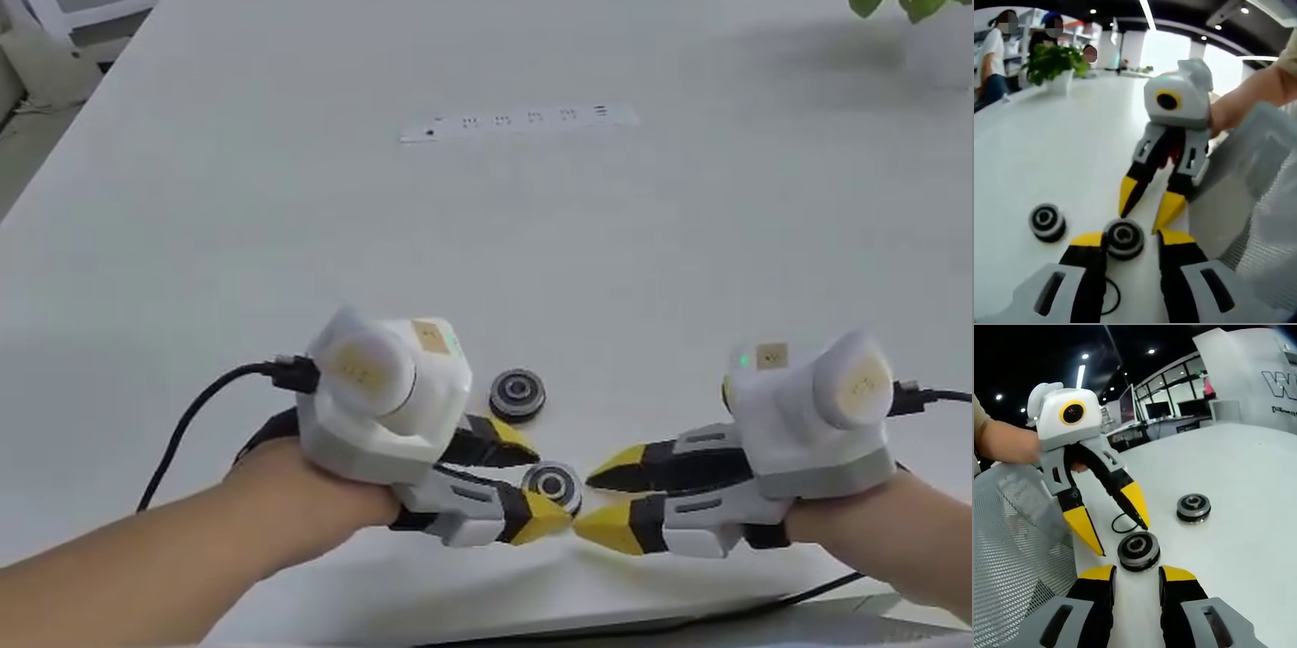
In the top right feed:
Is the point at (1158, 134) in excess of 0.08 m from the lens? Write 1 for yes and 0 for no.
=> 1
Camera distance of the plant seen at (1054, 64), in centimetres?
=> Maybe 47.6 cm.
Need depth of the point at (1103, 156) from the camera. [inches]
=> It's 10.0 in away.
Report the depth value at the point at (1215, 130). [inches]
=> Approximately 8.0 in.
